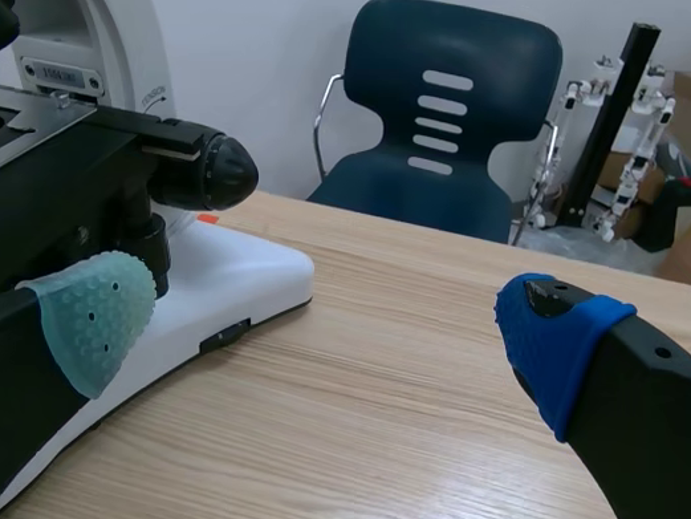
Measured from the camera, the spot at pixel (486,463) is 32.3 cm away.
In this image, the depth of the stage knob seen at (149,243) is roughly 27.2 cm.
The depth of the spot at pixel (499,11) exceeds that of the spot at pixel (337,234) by 75.5 cm.
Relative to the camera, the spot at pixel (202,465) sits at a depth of 30.5 cm.
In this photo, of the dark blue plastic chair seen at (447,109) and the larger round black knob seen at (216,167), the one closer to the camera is the larger round black knob.
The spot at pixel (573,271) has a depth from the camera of 49.4 cm.
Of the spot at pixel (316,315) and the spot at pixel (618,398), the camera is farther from the spot at pixel (316,315).
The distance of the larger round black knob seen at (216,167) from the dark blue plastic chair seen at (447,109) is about 94.7 cm.
